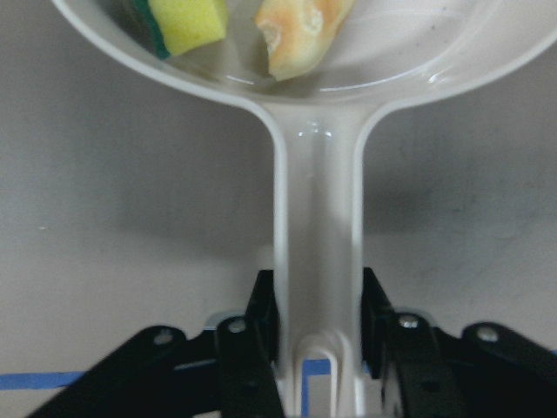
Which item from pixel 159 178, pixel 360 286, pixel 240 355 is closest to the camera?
pixel 240 355

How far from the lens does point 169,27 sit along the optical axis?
0.541 feet

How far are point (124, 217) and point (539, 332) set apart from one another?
0.23 meters

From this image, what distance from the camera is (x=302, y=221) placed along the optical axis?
0.14 meters

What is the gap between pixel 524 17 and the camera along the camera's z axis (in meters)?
0.15

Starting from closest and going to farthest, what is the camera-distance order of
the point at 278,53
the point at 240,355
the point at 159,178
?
the point at 240,355
the point at 278,53
the point at 159,178

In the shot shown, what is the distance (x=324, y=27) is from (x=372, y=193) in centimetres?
8.5

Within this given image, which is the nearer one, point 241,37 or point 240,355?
point 240,355

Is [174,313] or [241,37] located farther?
[174,313]

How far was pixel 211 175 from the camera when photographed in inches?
8.01

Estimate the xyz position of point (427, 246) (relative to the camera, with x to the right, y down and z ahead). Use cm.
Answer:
(7.6, 2.0, 21.1)

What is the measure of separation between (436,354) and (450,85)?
0.11m

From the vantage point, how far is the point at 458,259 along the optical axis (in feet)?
0.70

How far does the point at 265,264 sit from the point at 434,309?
3.66 inches

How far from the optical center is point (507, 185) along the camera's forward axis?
21.1 cm

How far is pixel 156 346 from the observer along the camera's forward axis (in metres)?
0.10

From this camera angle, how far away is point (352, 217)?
0.14 metres

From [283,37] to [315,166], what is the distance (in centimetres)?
5.9

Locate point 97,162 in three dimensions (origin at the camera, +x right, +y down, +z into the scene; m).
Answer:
(-0.092, -0.023, 0.200)

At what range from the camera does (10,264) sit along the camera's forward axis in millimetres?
202

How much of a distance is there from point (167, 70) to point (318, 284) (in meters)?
0.10

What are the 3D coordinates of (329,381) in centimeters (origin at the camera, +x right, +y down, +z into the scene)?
(2.5, 9.3, 21.6)

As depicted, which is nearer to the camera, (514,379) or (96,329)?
(514,379)
